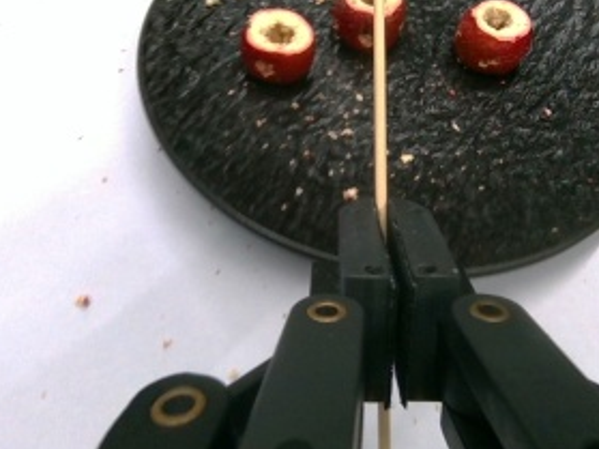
Please estimate how far the surface at <413, 181> lies from the surface at <67, 245>. Report lengths in meters. No need to be exact.
=> ~0.12 m
What's the distance to the surface at <179, 200> from the camera position (meters)? No need to be exact.
=> ~0.18 m
Would the surface at <3, 162> be farther from the viewpoint than the surface at <198, 327>?
=> Yep
Which is further off, the surface at <65, 359> or the surface at <372, 20>?
=> The surface at <372, 20>
Camera-to-surface at <413, 181> range (meters)? No need to be exact.
=> ~0.17 m
